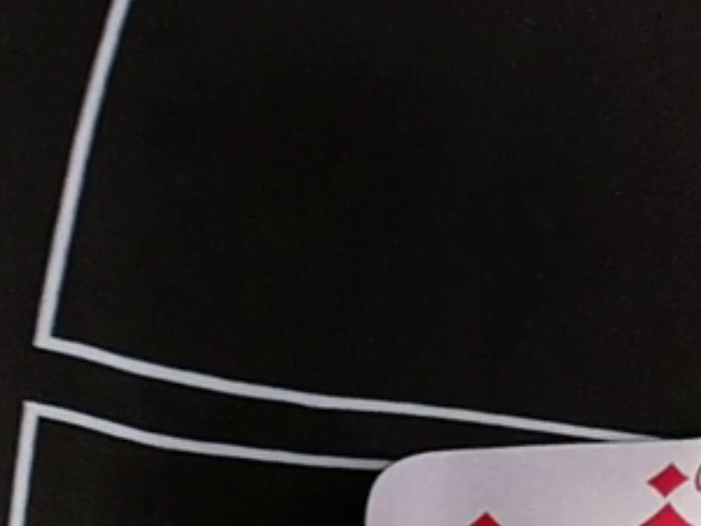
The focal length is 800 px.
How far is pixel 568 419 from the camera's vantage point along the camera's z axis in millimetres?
94

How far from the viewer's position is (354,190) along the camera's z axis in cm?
8.2

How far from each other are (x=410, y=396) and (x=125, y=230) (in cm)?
3.6

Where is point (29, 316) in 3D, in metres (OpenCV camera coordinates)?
(-0.034, 0.006, 0.079)

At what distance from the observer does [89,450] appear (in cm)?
8.4

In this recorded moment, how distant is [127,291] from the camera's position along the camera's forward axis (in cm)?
8.1

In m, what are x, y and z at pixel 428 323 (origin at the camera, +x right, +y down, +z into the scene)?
(0.009, 0.007, 0.087)

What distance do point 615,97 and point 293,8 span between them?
0.121ft

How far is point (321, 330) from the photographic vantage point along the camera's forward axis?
0.280ft

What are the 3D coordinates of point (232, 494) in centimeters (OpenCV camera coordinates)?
(-1.4, 2.7, 8.9)

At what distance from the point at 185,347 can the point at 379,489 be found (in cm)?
2.9

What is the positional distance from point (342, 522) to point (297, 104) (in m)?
0.049

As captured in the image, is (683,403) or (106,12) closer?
(106,12)

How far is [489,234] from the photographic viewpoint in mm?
86

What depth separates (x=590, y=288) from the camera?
0.089 meters

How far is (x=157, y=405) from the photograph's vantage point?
0.084 meters

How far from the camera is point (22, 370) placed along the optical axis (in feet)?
0.265

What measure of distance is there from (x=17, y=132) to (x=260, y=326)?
0.032m
